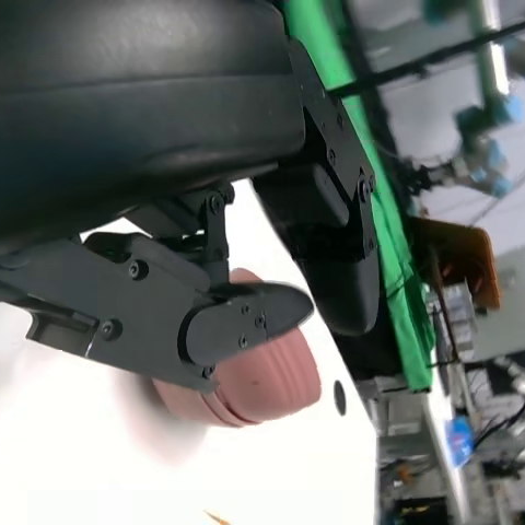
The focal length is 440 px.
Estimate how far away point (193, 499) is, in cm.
33.7
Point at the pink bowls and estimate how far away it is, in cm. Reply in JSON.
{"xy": [258, 383], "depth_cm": 28.2}
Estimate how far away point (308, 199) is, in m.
0.13
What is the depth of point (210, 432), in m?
0.38
